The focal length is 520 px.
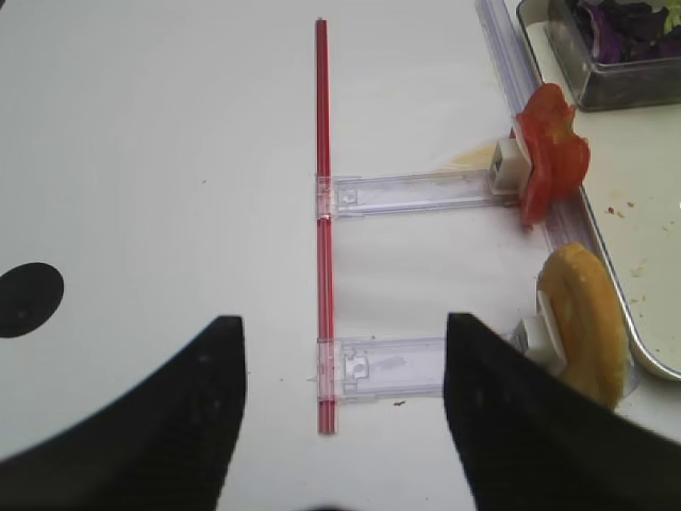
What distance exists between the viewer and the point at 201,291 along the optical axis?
351 millimetres

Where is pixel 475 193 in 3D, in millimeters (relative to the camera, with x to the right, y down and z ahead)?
(98, -28, 385)

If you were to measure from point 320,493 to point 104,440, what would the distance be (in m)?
0.24

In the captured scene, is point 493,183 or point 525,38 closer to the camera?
point 493,183

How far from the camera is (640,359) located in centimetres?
29.7

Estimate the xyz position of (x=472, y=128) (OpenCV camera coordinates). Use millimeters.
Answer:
(106, -84, 423)

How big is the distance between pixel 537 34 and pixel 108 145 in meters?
0.39

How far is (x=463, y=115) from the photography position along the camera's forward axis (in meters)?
0.43

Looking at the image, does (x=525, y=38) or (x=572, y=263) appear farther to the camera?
(x=525, y=38)

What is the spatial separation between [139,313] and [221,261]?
0.204 feet

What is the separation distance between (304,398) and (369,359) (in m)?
0.04

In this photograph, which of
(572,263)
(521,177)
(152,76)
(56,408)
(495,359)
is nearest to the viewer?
(495,359)

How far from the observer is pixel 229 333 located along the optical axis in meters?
0.10

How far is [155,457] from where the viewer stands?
0.06 metres

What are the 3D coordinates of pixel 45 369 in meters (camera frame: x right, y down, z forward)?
(-0.185, 0.086, 0.328)

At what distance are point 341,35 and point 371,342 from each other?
0.990 feet

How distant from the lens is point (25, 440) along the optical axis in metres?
0.30

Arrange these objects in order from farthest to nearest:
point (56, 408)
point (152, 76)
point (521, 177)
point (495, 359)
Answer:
1. point (152, 76)
2. point (521, 177)
3. point (56, 408)
4. point (495, 359)

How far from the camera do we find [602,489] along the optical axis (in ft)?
0.18

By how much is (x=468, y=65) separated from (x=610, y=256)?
0.699ft

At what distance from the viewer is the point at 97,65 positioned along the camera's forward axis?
484mm

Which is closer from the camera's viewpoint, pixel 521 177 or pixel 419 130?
pixel 521 177

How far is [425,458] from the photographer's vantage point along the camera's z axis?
28.8 centimetres
